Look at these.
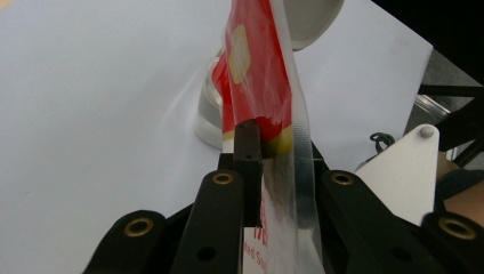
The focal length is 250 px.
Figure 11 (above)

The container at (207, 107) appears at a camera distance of 20 centimetres.
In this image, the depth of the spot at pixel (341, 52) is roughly 38 centimetres.
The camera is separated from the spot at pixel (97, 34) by 29 centimetres.
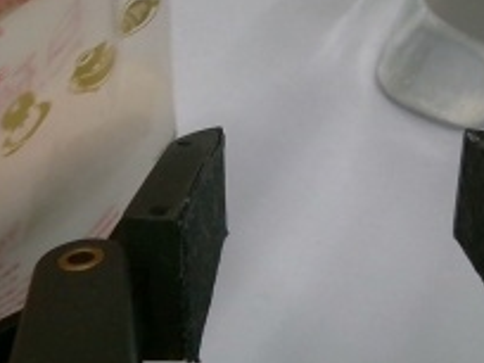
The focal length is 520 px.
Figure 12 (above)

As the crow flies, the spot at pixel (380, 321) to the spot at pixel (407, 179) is 8 centimetres.
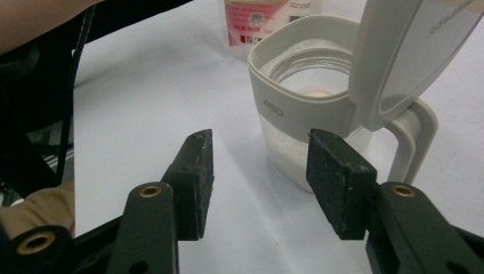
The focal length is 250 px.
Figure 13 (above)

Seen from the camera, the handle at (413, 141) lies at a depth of 12 centimetres.
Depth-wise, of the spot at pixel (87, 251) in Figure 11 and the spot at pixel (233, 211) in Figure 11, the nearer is the spot at pixel (233, 211) in Figure 11.
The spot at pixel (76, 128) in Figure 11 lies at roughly 26 centimetres from the camera.
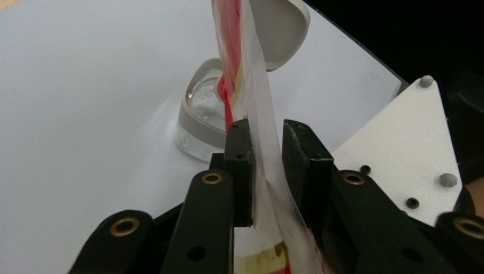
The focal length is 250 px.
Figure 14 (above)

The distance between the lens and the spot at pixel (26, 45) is 29 centimetres.
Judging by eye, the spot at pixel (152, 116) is 31 centimetres from the camera.
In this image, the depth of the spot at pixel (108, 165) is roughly 27 centimetres.
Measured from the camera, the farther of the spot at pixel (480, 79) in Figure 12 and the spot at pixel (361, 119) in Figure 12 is the spot at pixel (361, 119) in Figure 12.
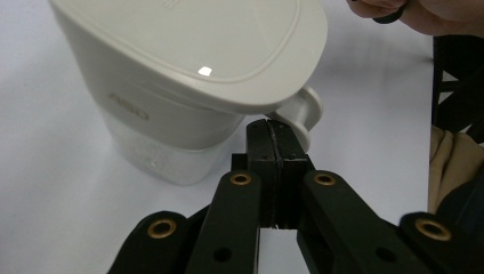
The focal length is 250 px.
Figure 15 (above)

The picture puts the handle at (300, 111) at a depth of 12 centimetres.
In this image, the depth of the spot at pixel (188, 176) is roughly 16 centimetres.
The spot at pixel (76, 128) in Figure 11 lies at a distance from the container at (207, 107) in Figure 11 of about 16 centimetres.
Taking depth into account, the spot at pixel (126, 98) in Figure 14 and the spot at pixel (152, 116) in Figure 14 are 4 centimetres apart.
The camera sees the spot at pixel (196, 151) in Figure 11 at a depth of 28 centimetres.
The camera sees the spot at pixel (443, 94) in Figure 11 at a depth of 117 centimetres.
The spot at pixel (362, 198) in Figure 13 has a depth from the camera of 7 centimetres.
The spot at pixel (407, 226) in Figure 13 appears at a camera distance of 6 centimetres.
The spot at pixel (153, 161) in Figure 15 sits 15 centimetres from the camera.
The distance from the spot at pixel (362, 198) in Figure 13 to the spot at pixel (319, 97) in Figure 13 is 6 centimetres.
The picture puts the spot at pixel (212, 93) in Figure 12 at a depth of 28 centimetres.
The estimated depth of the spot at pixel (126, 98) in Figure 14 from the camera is 30 centimetres.
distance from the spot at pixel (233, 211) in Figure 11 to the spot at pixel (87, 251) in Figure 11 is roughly 24 centimetres
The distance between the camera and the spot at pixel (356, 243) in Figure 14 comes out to 6 centimetres.
